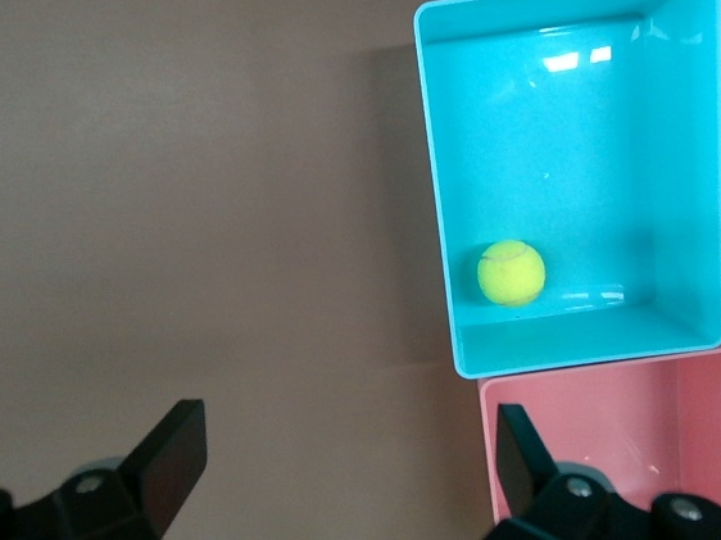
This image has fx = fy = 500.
So how far away from us is the blue bin at <693, 157> in this picture, in cm? 44
How distant is the tennis ball at <511, 273> from the blue bin at <693, 157>, in cm? 19
Quick one: is the tennis ball under 3 cm wide? Write 1 for yes and 0 for no. 0
Depth reading at the pink bin at <693, 418>, in cm? 52
